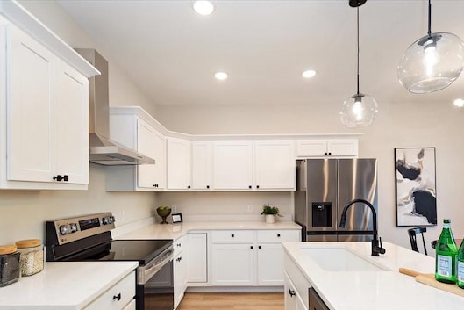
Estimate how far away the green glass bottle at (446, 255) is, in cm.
122.9
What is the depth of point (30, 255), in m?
1.479
